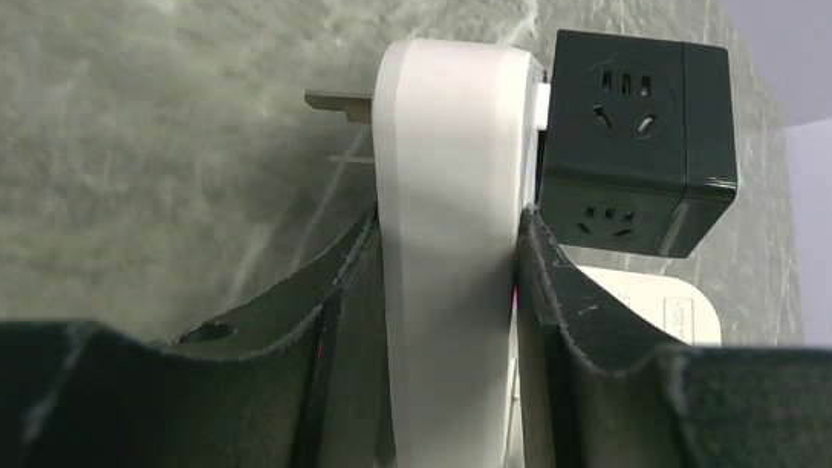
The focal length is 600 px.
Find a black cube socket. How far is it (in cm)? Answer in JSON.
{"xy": [638, 158], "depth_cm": 18.0}
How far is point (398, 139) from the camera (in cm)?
11.9
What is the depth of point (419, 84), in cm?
11.6
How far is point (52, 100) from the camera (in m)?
0.128
